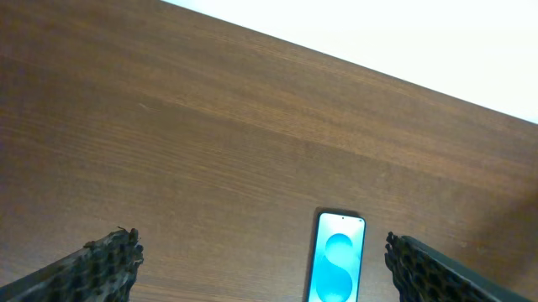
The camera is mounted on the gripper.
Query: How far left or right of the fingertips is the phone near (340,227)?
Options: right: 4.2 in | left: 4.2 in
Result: right: 4.2 in
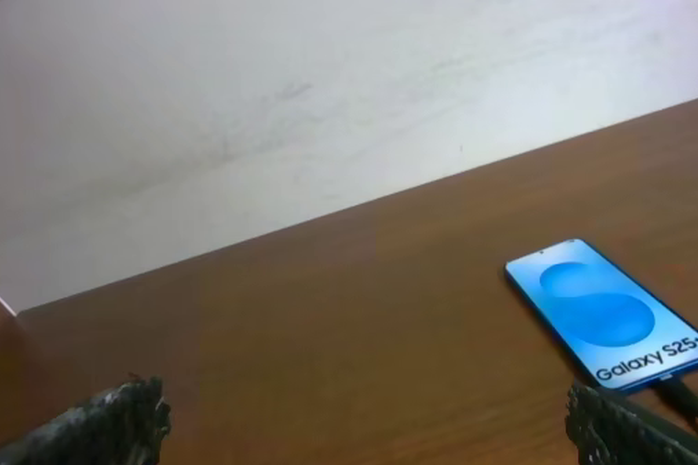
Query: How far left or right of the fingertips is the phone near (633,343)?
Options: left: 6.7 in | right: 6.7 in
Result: right: 6.7 in
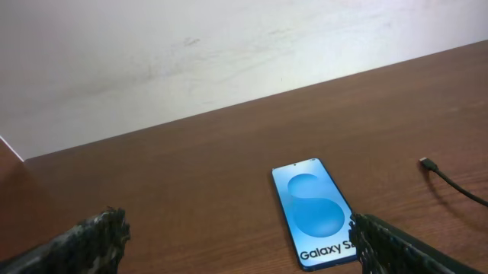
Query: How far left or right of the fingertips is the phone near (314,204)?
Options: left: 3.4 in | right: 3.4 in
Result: right: 3.4 in
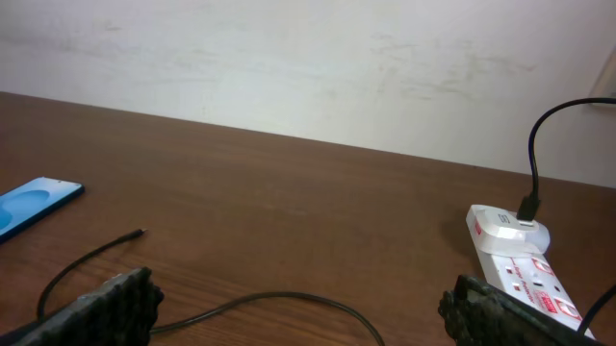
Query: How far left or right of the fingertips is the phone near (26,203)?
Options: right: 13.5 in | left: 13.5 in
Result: left: 13.5 in
